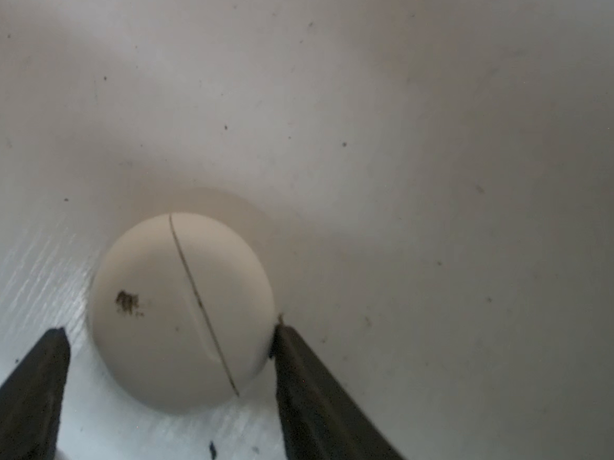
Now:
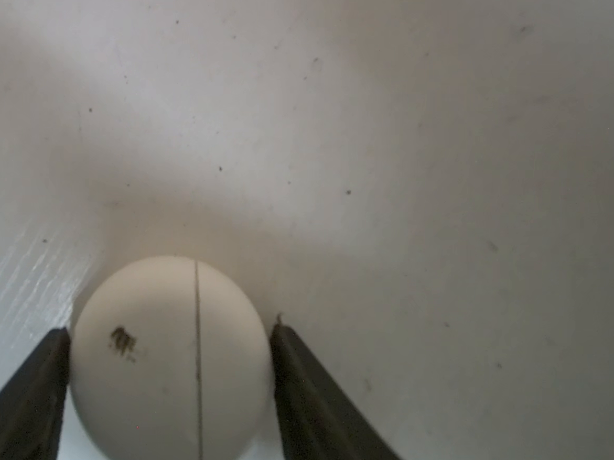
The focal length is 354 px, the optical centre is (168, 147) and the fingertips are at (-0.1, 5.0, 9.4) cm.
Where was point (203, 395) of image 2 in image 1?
[210, 320]
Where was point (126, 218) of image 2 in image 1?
[140, 177]
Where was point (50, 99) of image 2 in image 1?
[67, 70]
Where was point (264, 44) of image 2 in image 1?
[263, 11]
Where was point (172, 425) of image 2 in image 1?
[186, 355]
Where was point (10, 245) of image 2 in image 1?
[33, 205]
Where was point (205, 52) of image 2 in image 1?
[208, 21]
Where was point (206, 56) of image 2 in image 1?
[210, 25]
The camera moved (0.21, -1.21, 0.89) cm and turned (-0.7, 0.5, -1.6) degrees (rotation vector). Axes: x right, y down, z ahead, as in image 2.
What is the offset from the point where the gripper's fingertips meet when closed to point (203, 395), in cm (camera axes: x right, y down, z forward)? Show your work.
In image 1: (210, 320)
Lens distortion: small
Corrected for the turn = (210, 320) rotated by (0.7, -0.5, 1.6) degrees = (202, 316)
Parallax in y = 316 - 395 = -79 px
Pixels from centre = 316 - 147 = 169 px
Depth = (focal length * move down - pixels from centre * move ahead) / parallax = (354 * (-1.21) - 169 * 0.89) / (-79) = (-428.34 - 150.41) / (-79) = -578.75 / (-79) = 7.3 cm
Right of the camera: about 0.7 cm
Down from the camera: about 4.8 cm
From the fingertips = (right, down, depth) - fingertips = (0.7, 4.8, 7.3) - (-0.1, 5.0, 9.4) = (0.8, -0.2, -2.1) cm
Is that point where the fingertips would close? maybe
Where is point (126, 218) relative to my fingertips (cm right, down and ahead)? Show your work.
In image 1: (140, 177)
Lens distortion: small
Corrected for the turn = (140, 177) rotated by (0.7, -0.5, 1.6) degrees = (136, 172)
Parallax in y = 172 - 218 = -46 px
Pixels from centre = 172 - 147 = 25 px
Depth = (focal length * move down - pixels from centre * move ahead) / parallax = (354 * (-1.21) - 25 * 0.89) / (-46) = (-428.34 - 22.25) / (-46) = -450.59 / (-46) = 9.8 cm
Right of the camera: about -1.2 cm
Down from the camera: about 1.8 cm
From the fingertips = (right, down, depth) - fingertips = (-1.2, 1.8, 9.8) - (-0.1, 5.0, 9.4) = (-1.1, -3.2, 0.4) cm
Is that point where the fingertips would close? no
